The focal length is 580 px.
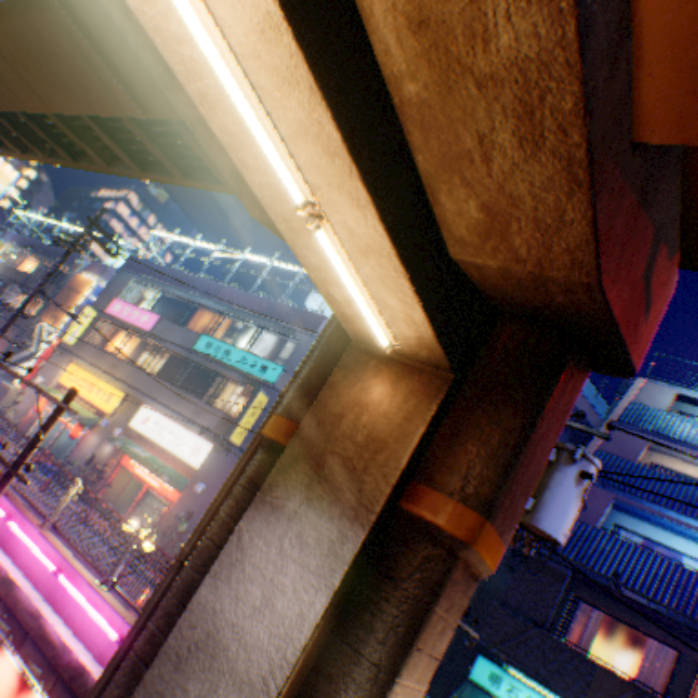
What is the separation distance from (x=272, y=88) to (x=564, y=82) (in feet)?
6.40

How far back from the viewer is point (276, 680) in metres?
5.94

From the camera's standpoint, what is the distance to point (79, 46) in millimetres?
7849

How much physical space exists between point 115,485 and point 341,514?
24.2 metres

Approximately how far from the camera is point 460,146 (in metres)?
4.71

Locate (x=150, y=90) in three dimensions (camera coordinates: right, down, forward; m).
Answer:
(-2.84, -3.66, 7.90)

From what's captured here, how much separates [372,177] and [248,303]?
25.0m

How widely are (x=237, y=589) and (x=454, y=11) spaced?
5.97 m

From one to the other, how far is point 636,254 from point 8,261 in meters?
54.3

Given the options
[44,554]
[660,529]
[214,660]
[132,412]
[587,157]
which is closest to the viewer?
[587,157]

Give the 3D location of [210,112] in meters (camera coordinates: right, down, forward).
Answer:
(-1.21, -2.03, 4.87)

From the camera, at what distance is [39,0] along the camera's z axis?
7.37m

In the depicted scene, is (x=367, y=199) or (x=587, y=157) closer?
(x=587, y=157)

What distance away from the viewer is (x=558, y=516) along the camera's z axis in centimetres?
1030

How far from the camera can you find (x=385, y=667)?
610 cm

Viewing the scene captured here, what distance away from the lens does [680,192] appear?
22.9 feet

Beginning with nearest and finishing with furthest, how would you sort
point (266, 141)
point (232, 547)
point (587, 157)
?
point (587, 157)
point (266, 141)
point (232, 547)

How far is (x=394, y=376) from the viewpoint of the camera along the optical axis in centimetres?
737

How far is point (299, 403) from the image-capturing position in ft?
26.5

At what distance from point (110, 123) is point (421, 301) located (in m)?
11.0

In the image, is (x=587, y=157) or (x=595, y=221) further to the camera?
(x=595, y=221)

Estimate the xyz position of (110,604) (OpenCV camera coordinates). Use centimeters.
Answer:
(-453, 480, 1059)

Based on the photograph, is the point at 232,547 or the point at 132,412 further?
the point at 132,412
